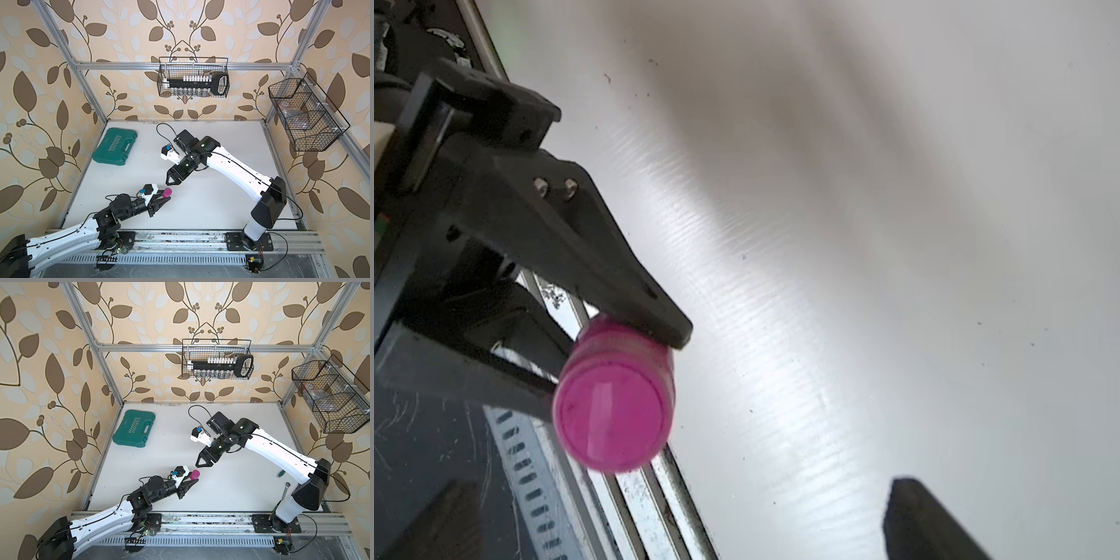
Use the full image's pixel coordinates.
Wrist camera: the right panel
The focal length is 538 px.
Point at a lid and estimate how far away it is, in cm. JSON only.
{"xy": [605, 412], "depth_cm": 14.6}
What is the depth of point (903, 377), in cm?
27.5
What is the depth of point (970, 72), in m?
0.261
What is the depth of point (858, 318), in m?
0.284
